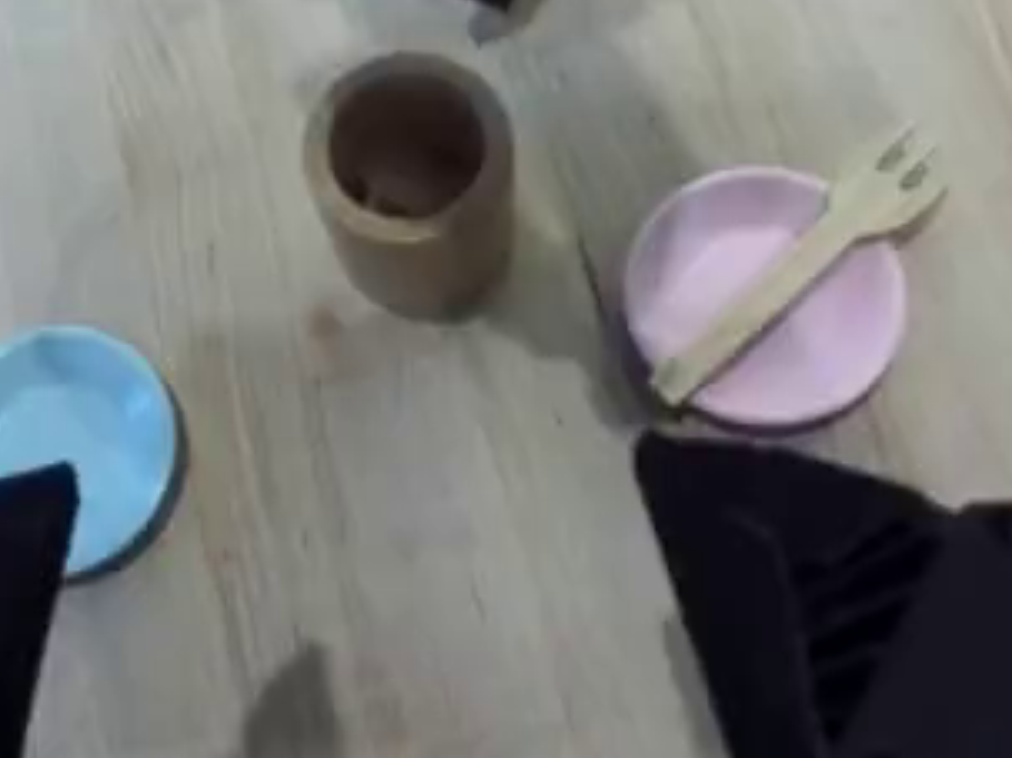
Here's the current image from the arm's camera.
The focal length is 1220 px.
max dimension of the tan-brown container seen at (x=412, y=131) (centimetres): 7.7
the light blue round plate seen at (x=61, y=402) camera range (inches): 15.2
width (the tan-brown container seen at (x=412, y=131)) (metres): 0.055
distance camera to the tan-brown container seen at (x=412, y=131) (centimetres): 36.2
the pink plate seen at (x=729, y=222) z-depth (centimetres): 37.0
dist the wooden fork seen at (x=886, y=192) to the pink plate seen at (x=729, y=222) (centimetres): 4.4
